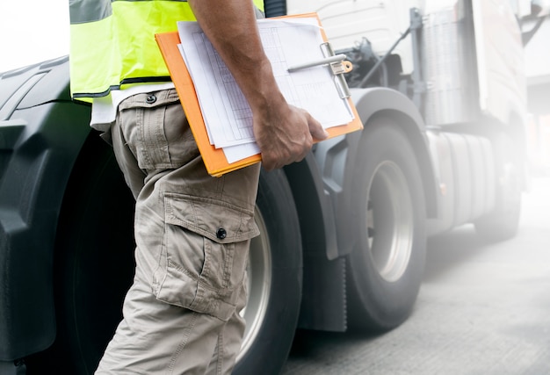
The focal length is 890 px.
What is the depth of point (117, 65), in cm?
148.5
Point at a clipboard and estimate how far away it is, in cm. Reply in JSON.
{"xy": [197, 117], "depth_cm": 142.2}
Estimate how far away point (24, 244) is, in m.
1.610
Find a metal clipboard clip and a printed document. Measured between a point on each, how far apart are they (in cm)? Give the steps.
Metal clipboard clip: at (334, 66), depth ≈ 160.7 cm
Printed document: at (292, 84), depth ≈ 155.0 cm
Difference across the image ≈ 8.7 cm
Depth difference = 160.7 − 155.0 = 5.7 cm
Straight-line distance = √(difference across the image² + depth difference²) = √(8.7² + 5.7²) = 10.4 cm
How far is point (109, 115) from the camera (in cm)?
156.1
